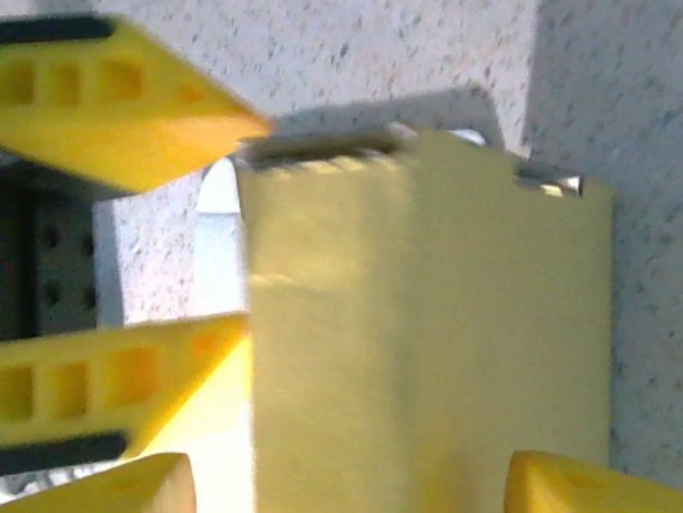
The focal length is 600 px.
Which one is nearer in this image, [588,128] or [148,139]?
[148,139]

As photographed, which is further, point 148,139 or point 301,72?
point 301,72

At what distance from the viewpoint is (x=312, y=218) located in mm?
93

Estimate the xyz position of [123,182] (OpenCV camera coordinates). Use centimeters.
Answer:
(-6.0, -2.0, 16.5)

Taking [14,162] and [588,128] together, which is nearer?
[14,162]

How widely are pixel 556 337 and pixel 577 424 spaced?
0.032m

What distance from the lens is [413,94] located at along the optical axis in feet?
0.744

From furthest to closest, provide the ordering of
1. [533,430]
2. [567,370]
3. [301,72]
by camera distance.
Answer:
[301,72] > [567,370] > [533,430]

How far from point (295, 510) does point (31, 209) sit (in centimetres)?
11.8

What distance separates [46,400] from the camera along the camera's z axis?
0.115 metres

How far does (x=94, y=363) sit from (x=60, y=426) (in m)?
0.013

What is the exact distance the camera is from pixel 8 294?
0.157 m

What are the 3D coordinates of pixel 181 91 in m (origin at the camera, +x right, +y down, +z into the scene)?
(-0.034, -0.035, 0.128)

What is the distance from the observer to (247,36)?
0.908ft

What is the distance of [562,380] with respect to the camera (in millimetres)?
144

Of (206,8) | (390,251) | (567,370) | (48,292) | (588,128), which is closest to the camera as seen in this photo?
(390,251)

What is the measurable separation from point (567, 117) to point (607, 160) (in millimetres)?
19

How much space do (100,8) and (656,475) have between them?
1.172 ft

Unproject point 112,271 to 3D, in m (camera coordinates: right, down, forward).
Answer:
(-0.134, 0.009, 0.351)

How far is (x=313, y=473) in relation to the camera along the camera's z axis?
0.306 feet

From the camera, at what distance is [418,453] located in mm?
87

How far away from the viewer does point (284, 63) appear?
0.265m

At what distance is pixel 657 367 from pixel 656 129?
0.072 metres
